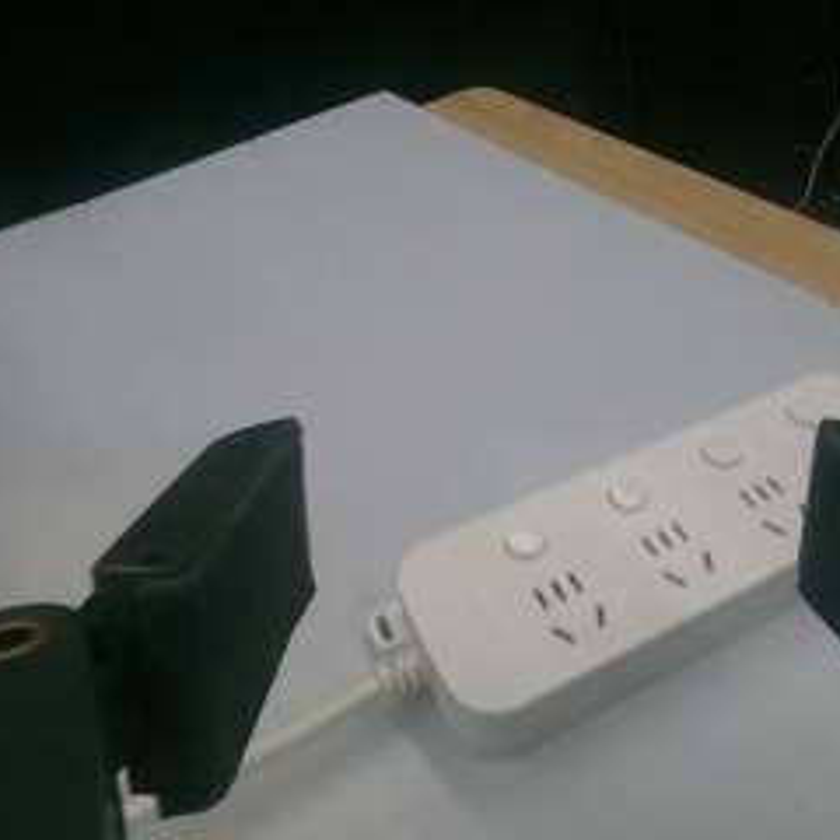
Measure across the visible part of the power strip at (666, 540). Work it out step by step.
Actual size ≈ 7.1 cm
Opposite edges: (625, 458), (717, 642)
Apparent size = √((717 − 625)² + (642 − 458)²) = 206 px
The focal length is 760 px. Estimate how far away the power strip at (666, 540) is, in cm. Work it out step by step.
Depth = focal length × actual size / apparent size = 760 × 7.1 / 206 = 26.2 cm
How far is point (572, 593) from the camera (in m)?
0.244
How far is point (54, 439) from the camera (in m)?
0.347
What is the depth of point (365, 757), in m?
0.241
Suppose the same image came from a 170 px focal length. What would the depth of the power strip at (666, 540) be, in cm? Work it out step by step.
Depth = focal length × actual size / apparent size = 170 × 7.1 / 206 = 5.9 cm
